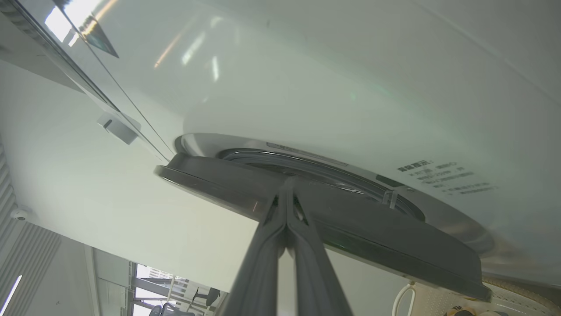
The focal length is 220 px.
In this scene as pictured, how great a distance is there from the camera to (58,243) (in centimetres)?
188.9

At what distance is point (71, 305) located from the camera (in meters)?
2.03

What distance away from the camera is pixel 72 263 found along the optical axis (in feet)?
6.68
